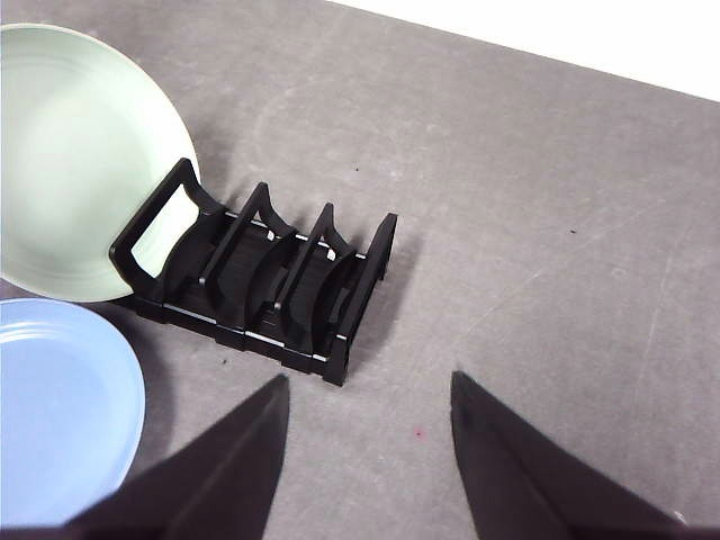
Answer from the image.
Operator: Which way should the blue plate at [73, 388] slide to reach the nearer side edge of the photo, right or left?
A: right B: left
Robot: B
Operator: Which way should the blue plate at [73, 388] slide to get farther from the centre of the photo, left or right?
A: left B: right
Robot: A
